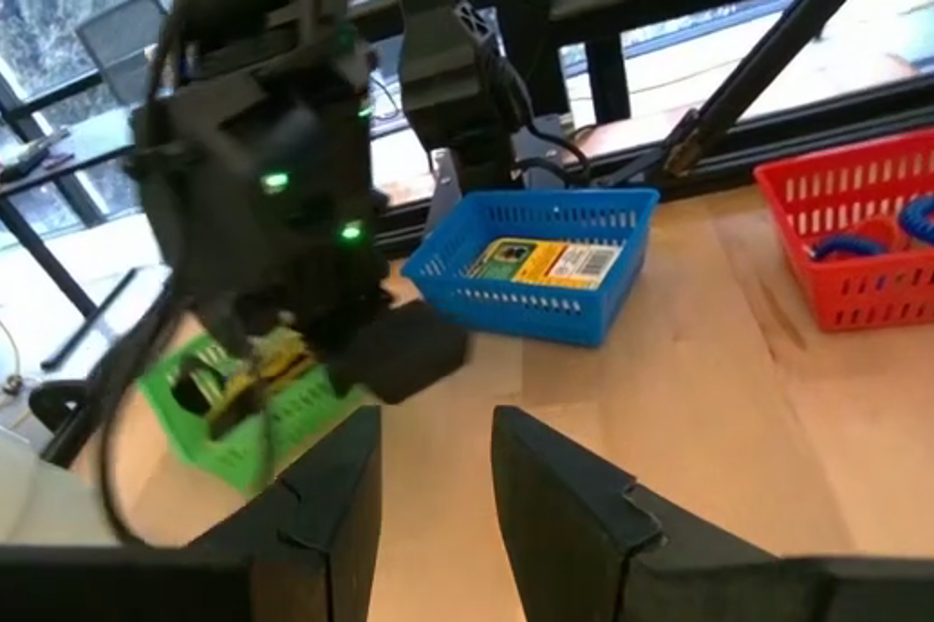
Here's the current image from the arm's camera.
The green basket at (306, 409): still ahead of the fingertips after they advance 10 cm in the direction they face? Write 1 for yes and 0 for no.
1

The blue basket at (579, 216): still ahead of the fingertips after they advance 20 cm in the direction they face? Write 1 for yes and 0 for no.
1

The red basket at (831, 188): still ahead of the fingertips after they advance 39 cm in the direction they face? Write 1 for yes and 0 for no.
0

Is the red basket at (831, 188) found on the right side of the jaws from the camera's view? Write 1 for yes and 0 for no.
1

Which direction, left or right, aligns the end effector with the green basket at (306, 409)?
left

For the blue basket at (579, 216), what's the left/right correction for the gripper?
13.6 cm right

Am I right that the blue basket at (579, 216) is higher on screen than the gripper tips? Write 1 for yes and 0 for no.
1

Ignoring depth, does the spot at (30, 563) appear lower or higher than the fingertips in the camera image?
lower

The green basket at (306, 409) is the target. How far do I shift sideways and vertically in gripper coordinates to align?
6.3 cm left, 13.5 cm down

